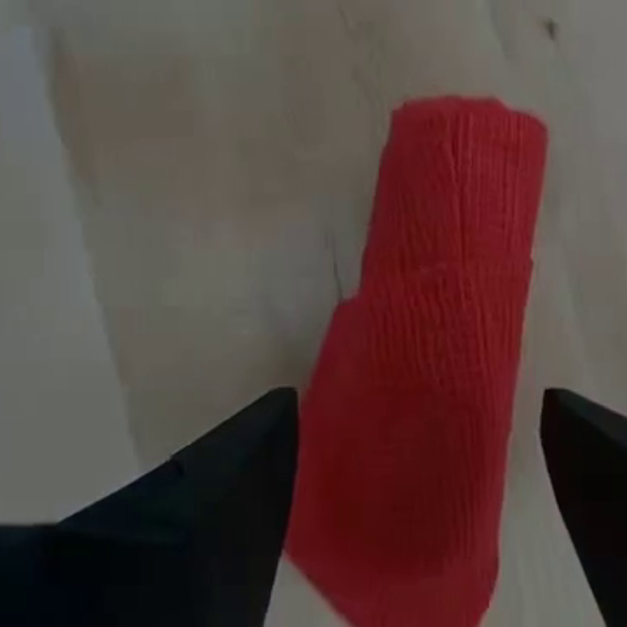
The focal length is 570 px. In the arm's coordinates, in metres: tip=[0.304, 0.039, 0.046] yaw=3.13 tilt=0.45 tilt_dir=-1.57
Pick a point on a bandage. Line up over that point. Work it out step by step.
Bandage: at (434, 364)
Going straight down, the gripper lands at: (419, 408)
Error right in the image ≈ 0.003 m
Error up in the image ≈ 0.009 m
Image right, in the arm's axes = (cos(yaw), sin(yaw)) = (cos(3.13), sin(3.13)) = (-1.000, 0.012)
Image up, in the arm's axes = (-sin(yaw), cos(yaw)) = (-0.012, -1.000)
Move = error right * image right + error up * image up = 0.003 * (-1.000, 0.012) + 0.009 * (-0.012, -1.000) = (-0.003, -0.009) m
Goal = tip + move = (0.304, 0.039) + (-0.003, -0.009) = (0.301, 0.030) m
Length of the move = sqrt((-0.003)^2 + (-0.009)^2) = 0.009 m
Lined up before moving (within 0.02 m)? 0.009 < 0.02, so yes
